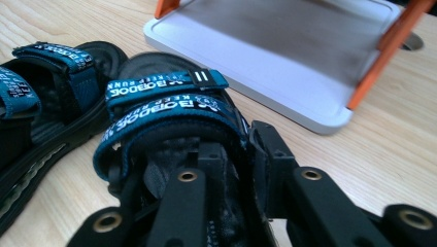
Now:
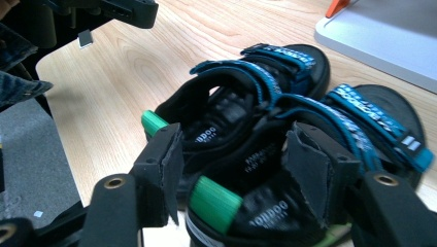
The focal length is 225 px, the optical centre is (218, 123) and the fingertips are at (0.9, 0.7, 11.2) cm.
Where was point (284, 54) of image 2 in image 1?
[54, 51]
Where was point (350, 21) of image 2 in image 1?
[180, 24]
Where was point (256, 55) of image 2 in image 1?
[26, 54]
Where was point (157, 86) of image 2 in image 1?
out of view
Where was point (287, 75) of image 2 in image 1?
[61, 75]
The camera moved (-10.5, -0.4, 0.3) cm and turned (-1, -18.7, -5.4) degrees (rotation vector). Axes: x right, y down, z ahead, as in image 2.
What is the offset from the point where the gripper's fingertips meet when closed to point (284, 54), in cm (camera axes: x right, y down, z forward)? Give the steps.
Same point in image 1: (54, 51)
Lens distortion: small
Corrected for the turn = (54, 51) rotated by (1, 18.7, 5.4) degrees = (153, 48)
Shift in x = 153 - 284 = -131 px
Pixels from centre = 153 - 218 = -65 px
Depth = (focal length * move right - pixels from centre * move ahead) / shift = (225 * (-10.5) - (-65) * 0.3) / (-131) = (-2362.5 - (-19.5)) / (-131) = -2343 / (-131) = 17.9 cm
Right of the camera ~ 5.4 cm
Down from the camera ~ -5.6 cm
From the fingertips = (right, down, depth) - fingertips = (5.4, -5.6, 17.9) - (0.9, 0.7, 11.2) = (4.5, -6.3, 6.7) cm
If I closed now, would that point be between the fingertips? no
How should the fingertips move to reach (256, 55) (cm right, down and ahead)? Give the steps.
Same point in image 1: (26, 54)
Lens distortion: small
Corrected for the turn = (26, 54) rotated by (1, 18.7, 5.4) degrees = (133, 51)
Shift in x = 133 - 256 = -123 px
Pixels from centre = 133 - 218 = -85 px
Depth = (focal length * move right - pixels from centre * move ahead) / shift = (225 * (-10.5) - (-85) * 0.3) / (-123) = (-2362.5 - (-25.5)) / (-123) = -2337 / (-123) = 19.0 cm
Right of the camera = (x - centre x) * depth / focal length = (256 - 218) * 19.0 / 225 = 3.2 cm
Down from the camera = (y - centre y) * depth / focal length = (55 - 123) * 19.0 / 225 = -5.7 cm
From the fingertips = (right, down, depth) - fingertips = (3.2, -5.7, 19.0) - (0.9, 0.7, 11.2) = (2.3, -6.4, 7.8) cm
If I closed now, would that point be between the fingertips? no
